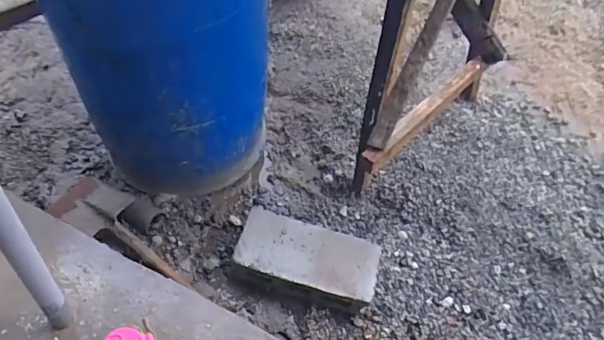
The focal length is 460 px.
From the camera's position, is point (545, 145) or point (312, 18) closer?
point (545, 145)

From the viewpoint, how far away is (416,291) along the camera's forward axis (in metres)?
1.37

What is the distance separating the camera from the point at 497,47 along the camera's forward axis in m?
1.63

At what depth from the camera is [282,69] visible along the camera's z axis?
1.95 meters

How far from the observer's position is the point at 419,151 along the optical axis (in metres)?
1.66

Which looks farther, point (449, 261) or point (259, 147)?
point (259, 147)

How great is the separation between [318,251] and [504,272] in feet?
1.88

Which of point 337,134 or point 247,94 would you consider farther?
point 337,134

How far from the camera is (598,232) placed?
5.185 ft

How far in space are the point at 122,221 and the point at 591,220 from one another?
59.68 inches

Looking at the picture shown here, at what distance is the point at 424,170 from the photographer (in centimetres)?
160.0

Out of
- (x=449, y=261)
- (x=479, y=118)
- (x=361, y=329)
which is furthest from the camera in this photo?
(x=479, y=118)

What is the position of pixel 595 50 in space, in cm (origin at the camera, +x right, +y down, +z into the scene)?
(127.2, -51.4, 222.3)

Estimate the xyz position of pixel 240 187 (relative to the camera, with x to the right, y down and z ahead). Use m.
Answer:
(-0.216, 0.061, 1.576)

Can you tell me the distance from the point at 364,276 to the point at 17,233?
905 millimetres

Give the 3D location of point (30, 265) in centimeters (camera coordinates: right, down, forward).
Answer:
(-45.6, 16.0, 71.6)

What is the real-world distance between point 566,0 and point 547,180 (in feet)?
3.71

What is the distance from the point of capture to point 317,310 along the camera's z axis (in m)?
1.32

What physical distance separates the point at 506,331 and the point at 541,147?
0.73 metres

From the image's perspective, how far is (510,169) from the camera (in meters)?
1.64

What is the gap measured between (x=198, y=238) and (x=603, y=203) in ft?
4.42

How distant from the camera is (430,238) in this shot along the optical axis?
1.47 metres

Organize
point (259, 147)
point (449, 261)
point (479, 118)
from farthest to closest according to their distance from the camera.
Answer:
point (479, 118) → point (259, 147) → point (449, 261)
